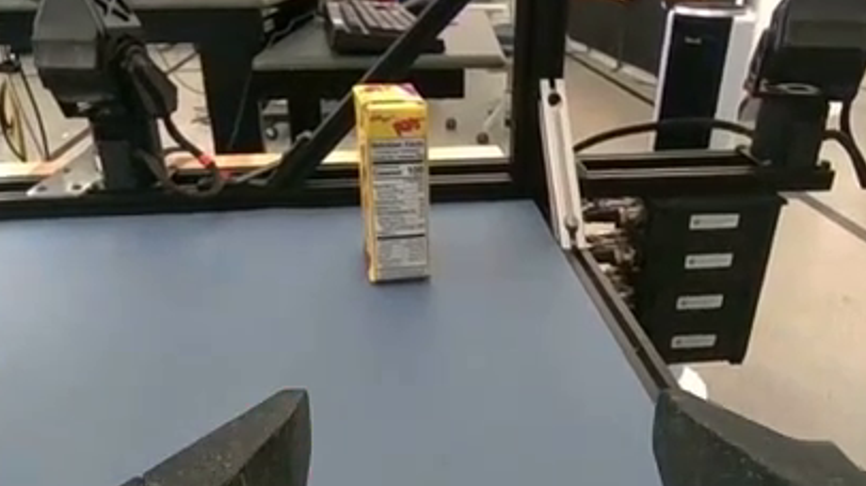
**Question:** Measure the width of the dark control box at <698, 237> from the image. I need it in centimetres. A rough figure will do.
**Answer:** 12 cm

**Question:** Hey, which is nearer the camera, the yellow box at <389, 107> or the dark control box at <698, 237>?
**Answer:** the yellow box

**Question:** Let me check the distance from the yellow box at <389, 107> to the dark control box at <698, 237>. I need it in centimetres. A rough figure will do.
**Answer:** 35 cm

